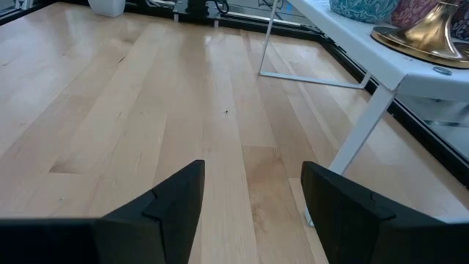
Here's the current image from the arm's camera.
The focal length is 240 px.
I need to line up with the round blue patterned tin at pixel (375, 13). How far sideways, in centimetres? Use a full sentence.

I need to move sideways to line up with the round blue patterned tin at pixel (375, 13), and the move is 11.7 cm right.

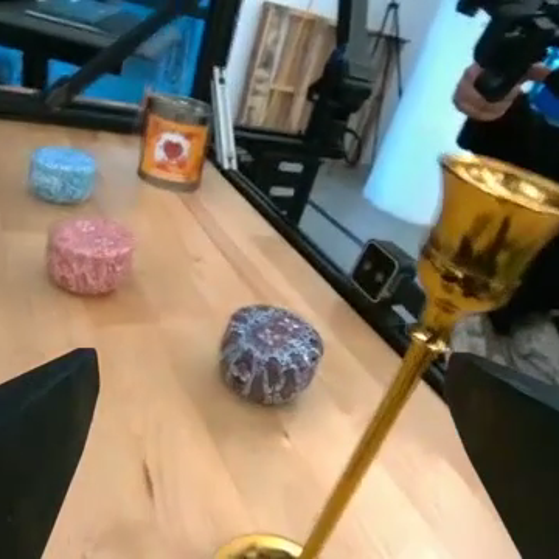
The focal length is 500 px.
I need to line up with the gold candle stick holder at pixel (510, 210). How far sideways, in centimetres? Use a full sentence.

I need to move sideways to line up with the gold candle stick holder, and the move is 4.8 cm right.

